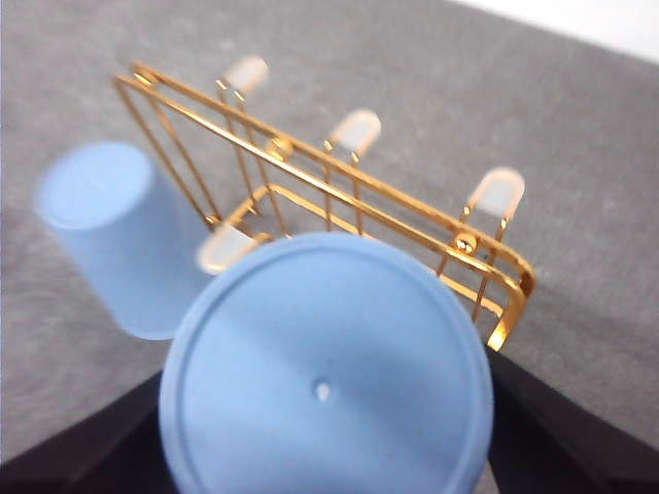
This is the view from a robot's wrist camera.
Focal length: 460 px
From this vantage point, how far off is the surface at [631, 64]? Measure in meters.
Answer: 0.458
Need depth of the surface at [369, 103] from the camera. Measure in meters.
Answer: 0.464
The surface at [195, 245] or the surface at [326, 265]: which one is farther away from the camera?
Answer: surface at [195, 245]
Identify the one closer to the camera: the surface at [436, 76] or the surface at [249, 439].
Answer: surface at [249, 439]
Distance from the surface at [195, 245] to the surface at [326, 265]? Measure in meters.
Answer: 0.206
